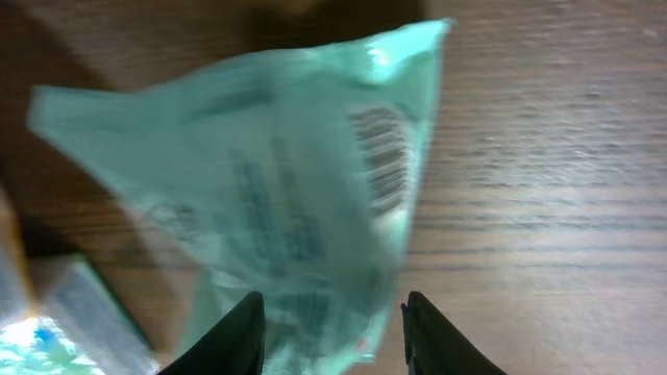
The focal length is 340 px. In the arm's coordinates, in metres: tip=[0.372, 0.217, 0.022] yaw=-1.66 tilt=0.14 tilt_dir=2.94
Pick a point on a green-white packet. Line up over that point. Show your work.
Green-white packet: pixel (263, 152)
Going straight down, the gripper lands at: (330, 275)
Offset right in the picture ≈ -0.019 m
Offset up in the picture ≈ 0.040 m
Picture right, in the arm's axes = (cos(yaw), sin(yaw)) = (cos(-1.66), sin(-1.66)) = (-0.089, -0.996)
Picture up, in the arm's axes = (-sin(yaw), cos(yaw)) = (0.996, -0.089)
Move = offset right × picture right + offset up × picture up = -0.019 × (-0.089, -0.996) + 0.040 × (0.996, -0.089) = (0.042, 0.015) m
Goal = tip + move = (0.372, 0.217) + (0.042, 0.015) = (0.414, 0.232) m
Length of the move = √(0.042² + 0.015²) = 0.045 m
Lined up before the move (within 0.02 m)? 0.045 ≥ 0.02, so no
